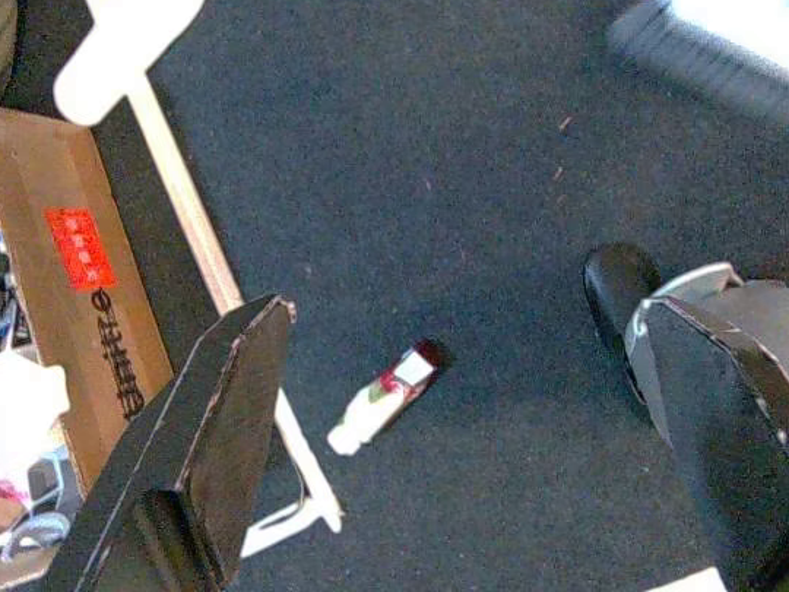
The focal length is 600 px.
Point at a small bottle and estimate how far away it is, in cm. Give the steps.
Pixel: (387, 396)
Opposite edges: (332, 447), (436, 346)
Apparent span = sqrt((436 - 332)^2 + (447 - 346)^2) = 145 px
Actual span ≈ 16.4 cm
Distance from the camera = focal length * actual span / apparent span = 600 * 16.4 / 145 = 67.9 cm
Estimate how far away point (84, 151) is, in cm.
69.6
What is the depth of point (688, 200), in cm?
61.0
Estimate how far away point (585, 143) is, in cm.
63.1
